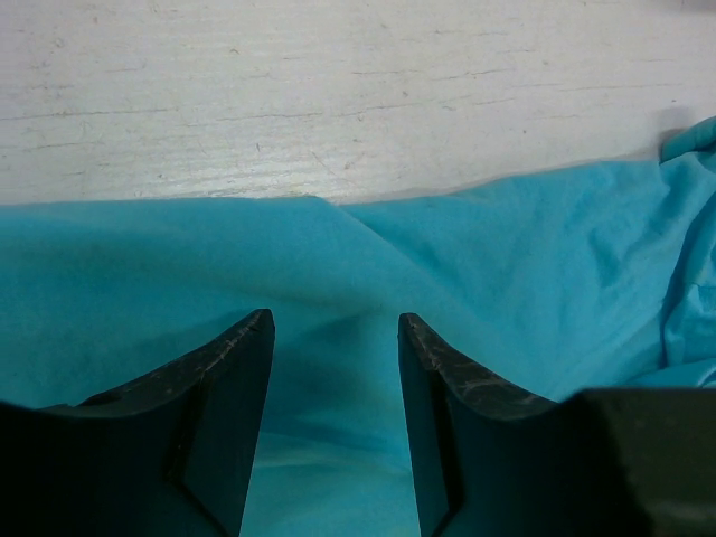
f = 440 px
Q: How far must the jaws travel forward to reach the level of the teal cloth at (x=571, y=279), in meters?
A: approximately 0.057 m
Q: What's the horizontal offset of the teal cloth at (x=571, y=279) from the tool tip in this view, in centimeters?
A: 11.7 cm right
